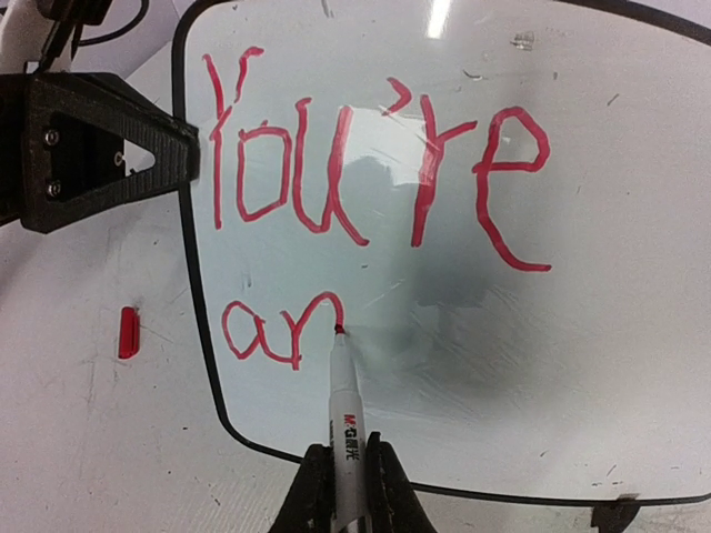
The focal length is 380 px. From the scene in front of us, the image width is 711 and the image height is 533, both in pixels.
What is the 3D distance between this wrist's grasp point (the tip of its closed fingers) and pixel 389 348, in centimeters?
5.1

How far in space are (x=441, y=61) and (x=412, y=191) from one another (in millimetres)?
39

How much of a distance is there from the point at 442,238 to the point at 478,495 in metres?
0.135

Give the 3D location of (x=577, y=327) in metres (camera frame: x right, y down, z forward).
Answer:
(0.079, 0.019, 0.114)

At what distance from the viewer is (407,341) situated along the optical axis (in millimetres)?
134

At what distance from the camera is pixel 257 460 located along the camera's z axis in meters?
0.210

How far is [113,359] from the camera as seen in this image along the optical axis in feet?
0.853

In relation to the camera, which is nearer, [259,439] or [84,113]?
[84,113]

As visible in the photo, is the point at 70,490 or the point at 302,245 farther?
the point at 70,490

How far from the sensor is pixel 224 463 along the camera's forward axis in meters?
0.210

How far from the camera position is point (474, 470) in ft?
0.507

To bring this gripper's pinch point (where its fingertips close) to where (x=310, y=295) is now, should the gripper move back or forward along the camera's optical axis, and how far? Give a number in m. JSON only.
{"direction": "forward", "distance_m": 0.043}

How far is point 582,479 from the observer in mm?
142

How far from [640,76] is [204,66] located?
135 millimetres

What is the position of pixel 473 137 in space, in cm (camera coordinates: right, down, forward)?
(3.6, -3.7, 9.9)

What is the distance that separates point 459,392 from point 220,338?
10.2 centimetres

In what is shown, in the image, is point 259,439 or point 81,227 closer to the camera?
point 259,439

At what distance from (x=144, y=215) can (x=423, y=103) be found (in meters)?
0.325

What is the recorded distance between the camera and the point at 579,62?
8.1 centimetres

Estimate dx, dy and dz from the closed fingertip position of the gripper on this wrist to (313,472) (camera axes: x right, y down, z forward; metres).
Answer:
(-0.009, -0.006, -0.017)

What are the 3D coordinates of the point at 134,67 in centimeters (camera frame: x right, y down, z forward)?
(-39.8, -38.3, 57.4)

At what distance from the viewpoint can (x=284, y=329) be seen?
0.146 m

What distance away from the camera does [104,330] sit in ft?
0.902

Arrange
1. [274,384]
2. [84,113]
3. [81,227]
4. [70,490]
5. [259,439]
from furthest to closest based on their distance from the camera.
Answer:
[81,227] > [70,490] > [259,439] > [274,384] > [84,113]

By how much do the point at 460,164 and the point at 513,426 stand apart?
4.23 inches

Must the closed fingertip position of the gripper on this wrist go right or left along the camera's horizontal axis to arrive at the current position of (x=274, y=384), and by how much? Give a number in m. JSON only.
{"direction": "left", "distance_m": 0.034}

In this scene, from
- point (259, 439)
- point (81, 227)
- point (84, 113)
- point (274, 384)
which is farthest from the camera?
point (81, 227)
